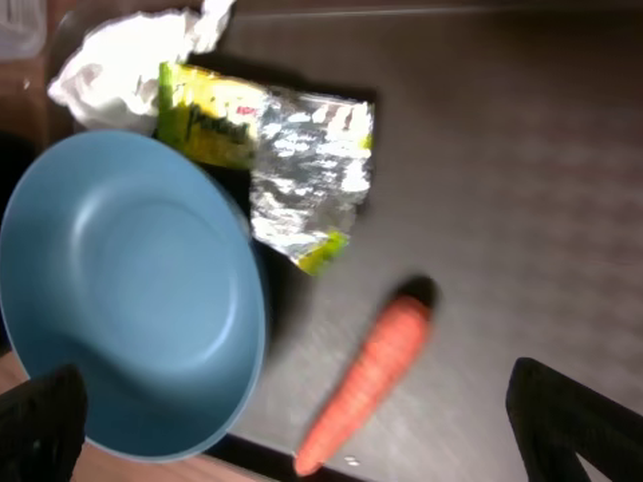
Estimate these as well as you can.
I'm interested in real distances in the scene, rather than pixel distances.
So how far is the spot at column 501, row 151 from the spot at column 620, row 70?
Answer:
5.9cm
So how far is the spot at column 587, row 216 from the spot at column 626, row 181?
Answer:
2.2cm
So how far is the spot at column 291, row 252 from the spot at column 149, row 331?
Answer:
14.9cm
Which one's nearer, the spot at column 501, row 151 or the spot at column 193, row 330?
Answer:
the spot at column 501, row 151
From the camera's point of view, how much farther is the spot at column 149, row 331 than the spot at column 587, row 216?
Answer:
8.7cm
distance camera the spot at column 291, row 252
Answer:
22.3cm
